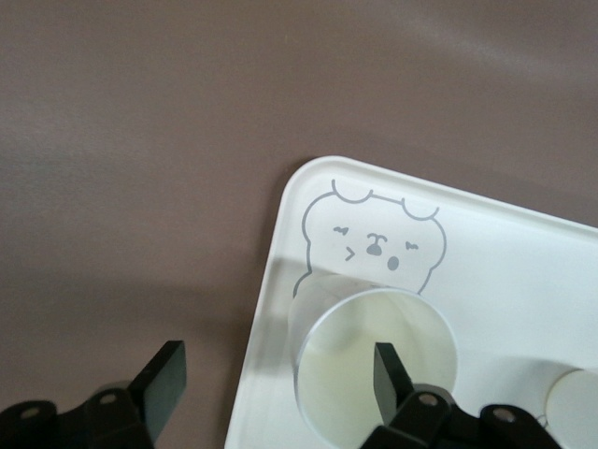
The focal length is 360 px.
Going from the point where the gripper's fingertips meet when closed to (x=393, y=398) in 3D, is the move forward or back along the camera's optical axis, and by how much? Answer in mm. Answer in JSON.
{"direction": "back", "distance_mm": 47}

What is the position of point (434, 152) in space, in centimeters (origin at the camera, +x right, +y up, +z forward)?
(9.0, 5.2, 24.6)

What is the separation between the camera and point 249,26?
21.9 centimetres

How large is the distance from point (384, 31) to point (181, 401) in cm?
27.0

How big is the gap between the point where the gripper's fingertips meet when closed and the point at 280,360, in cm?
6.7

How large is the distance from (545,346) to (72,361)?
12.76 inches

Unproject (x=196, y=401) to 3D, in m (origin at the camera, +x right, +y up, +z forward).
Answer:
(-0.067, -0.110, 0.228)

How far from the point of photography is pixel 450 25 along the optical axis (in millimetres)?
242

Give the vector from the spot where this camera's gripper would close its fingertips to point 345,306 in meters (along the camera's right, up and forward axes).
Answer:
(0.038, 0.012, 0.068)

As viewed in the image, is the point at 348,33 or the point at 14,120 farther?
the point at 348,33

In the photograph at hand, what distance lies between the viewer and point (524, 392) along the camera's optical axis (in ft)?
0.885

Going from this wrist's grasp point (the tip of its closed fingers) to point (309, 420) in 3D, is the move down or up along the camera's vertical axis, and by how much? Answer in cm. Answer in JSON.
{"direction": "down", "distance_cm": 2.0}

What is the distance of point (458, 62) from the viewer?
245 mm

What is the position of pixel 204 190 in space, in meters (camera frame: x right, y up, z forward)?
(-0.060, 0.023, 0.221)

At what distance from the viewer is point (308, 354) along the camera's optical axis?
0.227 m

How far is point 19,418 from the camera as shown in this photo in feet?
0.324

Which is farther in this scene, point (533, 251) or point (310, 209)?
point (533, 251)

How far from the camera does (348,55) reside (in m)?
0.231

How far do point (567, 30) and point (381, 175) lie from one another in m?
0.179

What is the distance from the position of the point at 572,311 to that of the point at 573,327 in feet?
0.041

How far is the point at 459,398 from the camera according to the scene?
0.260 meters

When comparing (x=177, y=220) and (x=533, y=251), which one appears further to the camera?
(x=533, y=251)

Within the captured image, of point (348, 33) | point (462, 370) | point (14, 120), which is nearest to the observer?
point (14, 120)

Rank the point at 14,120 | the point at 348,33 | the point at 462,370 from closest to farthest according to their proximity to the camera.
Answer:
the point at 14,120 < the point at 348,33 < the point at 462,370

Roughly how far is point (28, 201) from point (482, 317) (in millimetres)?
300

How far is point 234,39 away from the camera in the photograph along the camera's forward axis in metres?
0.218

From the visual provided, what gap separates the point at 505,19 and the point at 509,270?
17.6 centimetres
